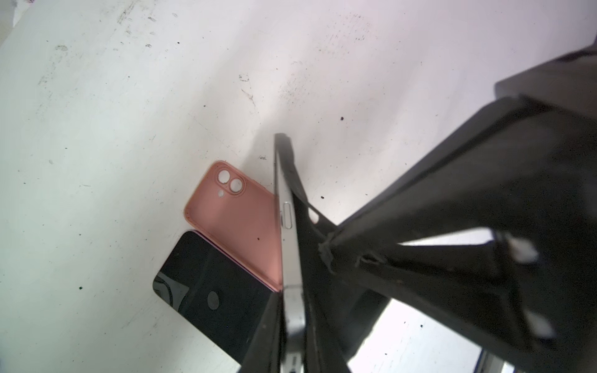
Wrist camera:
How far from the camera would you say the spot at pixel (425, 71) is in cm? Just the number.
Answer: 24.5
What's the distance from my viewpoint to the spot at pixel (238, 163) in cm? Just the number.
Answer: 24.5
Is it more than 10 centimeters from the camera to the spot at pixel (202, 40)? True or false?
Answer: True.
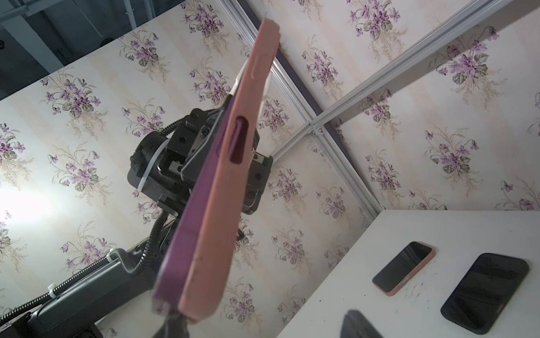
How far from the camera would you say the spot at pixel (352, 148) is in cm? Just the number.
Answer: 90.1
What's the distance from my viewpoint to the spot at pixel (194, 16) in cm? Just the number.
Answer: 81.8
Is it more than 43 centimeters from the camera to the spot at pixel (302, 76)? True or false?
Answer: True.
